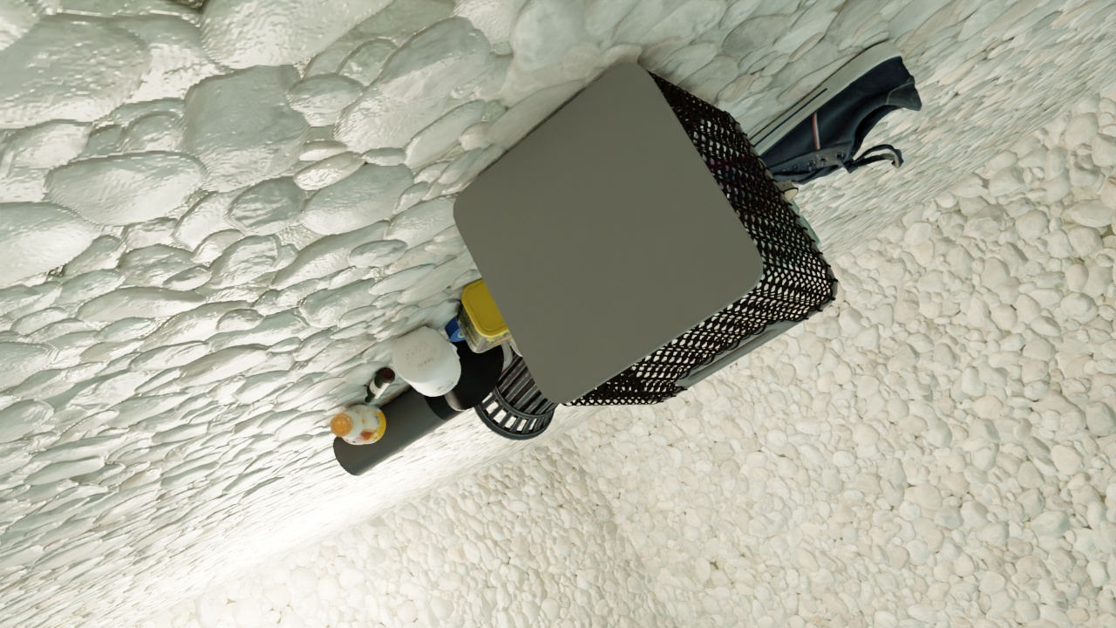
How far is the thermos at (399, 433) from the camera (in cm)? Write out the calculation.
Edge pixels: (339, 463), (443, 396)
Physical span across the line of sight ≈ 21.1 cm
Span in the image = √((443 − 339)² + (463 − 396)²) = 124 px
Focal length ≈ 800 px
Distance = focal length × physical span ÷ span in the image = 800 × 21.1 ÷ 124 = 136.1 cm
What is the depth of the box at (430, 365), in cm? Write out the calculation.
Edge pixels: (426, 326), (426, 396)
Physical span across the line of sight ≈ 9.7 cm
Span in the image = 396 − 326 = 70 px
Distance = focal length × physical span ÷ span in the image = 800 × 9.7 ÷ 70 = 110.9 cm
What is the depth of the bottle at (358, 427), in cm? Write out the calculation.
Edge pixels: (329, 424), (386, 424)
Physical span across the line of sight ≈ 8.9 cm
Span in the image = 386 − 329 = 57 px
Distance = focal length × physical span ÷ span in the image = 800 × 8.9 ÷ 57 = 124.9 cm
